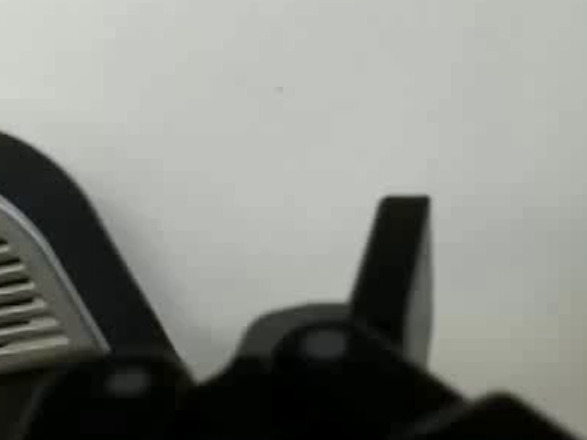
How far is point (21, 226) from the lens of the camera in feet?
1.70

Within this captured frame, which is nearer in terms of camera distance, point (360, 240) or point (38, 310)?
point (360, 240)

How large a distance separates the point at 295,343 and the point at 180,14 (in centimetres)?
37.4

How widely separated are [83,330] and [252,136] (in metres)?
0.12

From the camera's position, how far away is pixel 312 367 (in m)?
0.12

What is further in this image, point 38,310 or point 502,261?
point 38,310

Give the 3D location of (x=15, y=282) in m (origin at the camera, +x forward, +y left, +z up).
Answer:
(0.539, 0.122, -0.027)

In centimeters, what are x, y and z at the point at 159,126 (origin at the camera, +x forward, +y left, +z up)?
(51.3, 5.8, 4.3)

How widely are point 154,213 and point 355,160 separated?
0.11 meters

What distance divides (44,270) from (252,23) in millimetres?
151

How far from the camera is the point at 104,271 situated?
0.55 meters

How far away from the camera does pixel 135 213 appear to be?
545mm

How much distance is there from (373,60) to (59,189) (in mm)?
167

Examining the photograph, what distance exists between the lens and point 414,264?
0.451ft

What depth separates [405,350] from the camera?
0.13 m

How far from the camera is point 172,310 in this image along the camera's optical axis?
572 millimetres

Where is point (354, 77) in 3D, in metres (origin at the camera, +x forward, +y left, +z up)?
(0.463, -0.025, 0.060)

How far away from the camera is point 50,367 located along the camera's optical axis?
0.56 metres

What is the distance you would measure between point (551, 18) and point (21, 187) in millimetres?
250

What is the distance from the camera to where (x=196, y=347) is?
58.1 cm
